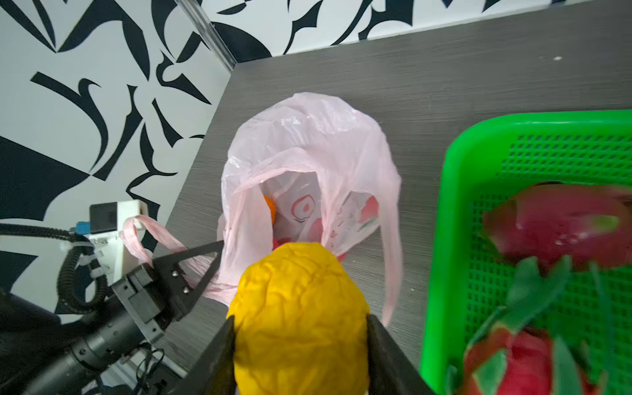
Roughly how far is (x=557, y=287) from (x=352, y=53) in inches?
20.33

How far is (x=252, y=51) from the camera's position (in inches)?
26.56

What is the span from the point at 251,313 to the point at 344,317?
0.034m

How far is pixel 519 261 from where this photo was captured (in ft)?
0.736

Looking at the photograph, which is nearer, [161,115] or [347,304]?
[347,304]

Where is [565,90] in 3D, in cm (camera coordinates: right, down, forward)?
(38.1, -14.8, 32.1)

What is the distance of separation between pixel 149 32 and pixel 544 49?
79.1 cm

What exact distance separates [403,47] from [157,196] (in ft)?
2.237

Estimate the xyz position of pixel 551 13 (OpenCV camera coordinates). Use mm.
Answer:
(418, -292, 372)

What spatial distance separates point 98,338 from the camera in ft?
0.687

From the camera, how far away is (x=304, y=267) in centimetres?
8.9

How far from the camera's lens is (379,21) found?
1.647ft

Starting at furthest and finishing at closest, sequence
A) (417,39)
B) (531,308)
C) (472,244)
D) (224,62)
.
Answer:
1. (224,62)
2. (417,39)
3. (472,244)
4. (531,308)

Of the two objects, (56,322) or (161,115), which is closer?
(56,322)

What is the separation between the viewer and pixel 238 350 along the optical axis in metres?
0.079

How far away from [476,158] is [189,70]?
70.9cm

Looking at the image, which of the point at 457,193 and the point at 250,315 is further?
the point at 457,193

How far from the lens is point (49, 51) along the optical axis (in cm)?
40.2

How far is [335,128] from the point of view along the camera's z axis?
274mm

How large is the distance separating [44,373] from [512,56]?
2.299 ft

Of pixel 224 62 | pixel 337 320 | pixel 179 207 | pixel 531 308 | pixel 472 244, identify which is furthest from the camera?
pixel 224 62

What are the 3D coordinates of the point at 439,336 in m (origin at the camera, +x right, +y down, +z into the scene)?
(0.126, 0.118, 0.202)

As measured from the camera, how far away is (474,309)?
0.270 meters
